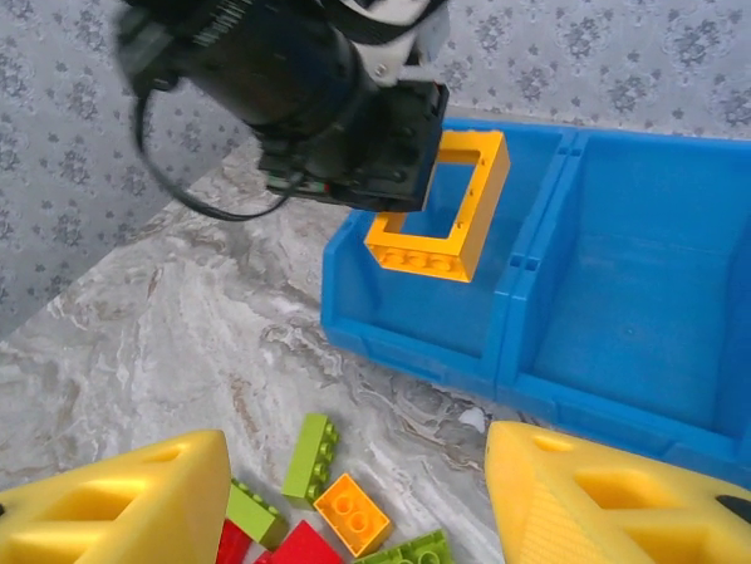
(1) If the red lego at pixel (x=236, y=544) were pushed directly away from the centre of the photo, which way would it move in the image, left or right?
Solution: Left.
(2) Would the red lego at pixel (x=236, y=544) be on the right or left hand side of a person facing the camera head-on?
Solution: Right.
